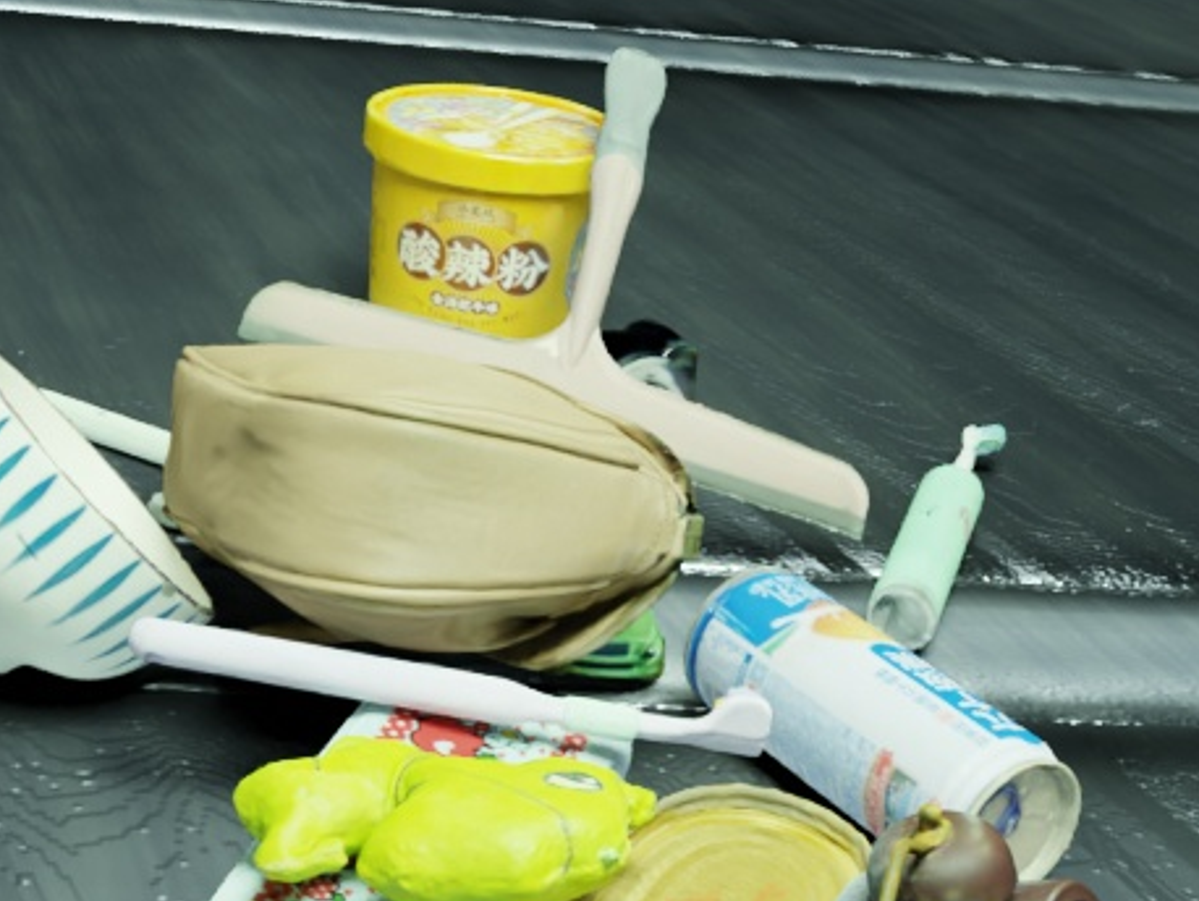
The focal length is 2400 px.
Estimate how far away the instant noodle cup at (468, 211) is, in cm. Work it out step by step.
Edges: (485, 85), (487, 336)
True size across the view ≈ 11.4 cm
Apparent size = √((487 - 485)² + (336 - 85)²) = 251 px
Depth = focal length × true size / apparent size = 2400 × 11.4 / 251 = 109.0 cm
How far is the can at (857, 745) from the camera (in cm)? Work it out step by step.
Edges: (700, 613), (1062, 858)
True size across the view ≈ 13.8 cm
Apparent size = √((1062 - 700)² + (858 - 613)²) = 437 px
Depth = focal length × true size / apparent size = 2400 × 13.8 / 437 = 75.8 cm
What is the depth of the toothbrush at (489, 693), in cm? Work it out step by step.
Edges: (132, 648), (772, 729)
True size across the view ≈ 19.0 cm
Apparent size = √((772 - 132)² + (729 - 648)²) = 645 px
Depth = focal length × true size / apparent size = 2400 × 19.0 / 645 = 70.7 cm
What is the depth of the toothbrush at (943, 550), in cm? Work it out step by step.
Edges: (986, 424), (899, 645)
True size across the view ≈ 9.6 cm
Apparent size = √((986 - 899)² + (645 - 424)²) = 238 px
Depth = focal length × true size / apparent size = 2400 × 9.6 / 238 = 96.8 cm
